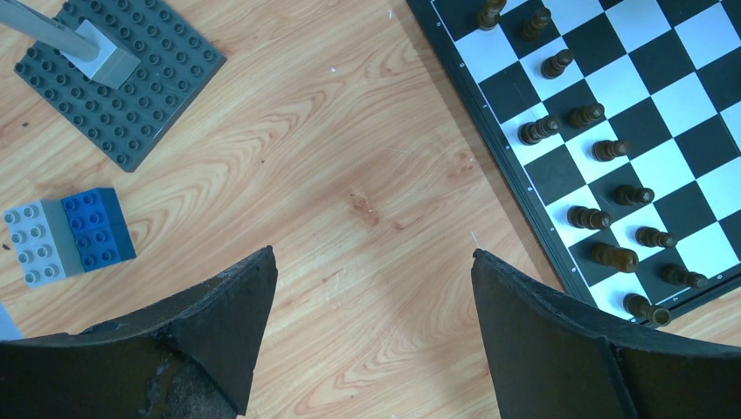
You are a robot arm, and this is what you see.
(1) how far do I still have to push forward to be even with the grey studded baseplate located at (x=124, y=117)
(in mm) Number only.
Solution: 177
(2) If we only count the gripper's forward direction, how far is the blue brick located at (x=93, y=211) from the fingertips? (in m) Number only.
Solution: 0.112
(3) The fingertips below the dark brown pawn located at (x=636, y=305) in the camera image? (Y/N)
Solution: N
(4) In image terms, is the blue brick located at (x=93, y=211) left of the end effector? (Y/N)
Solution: Y
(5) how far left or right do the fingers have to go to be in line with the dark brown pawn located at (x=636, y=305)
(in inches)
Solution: right: 7.6
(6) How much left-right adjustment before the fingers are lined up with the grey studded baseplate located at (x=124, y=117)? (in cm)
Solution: left: 21.0
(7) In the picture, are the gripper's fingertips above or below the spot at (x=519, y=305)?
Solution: above
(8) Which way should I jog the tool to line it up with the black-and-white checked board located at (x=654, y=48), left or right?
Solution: right
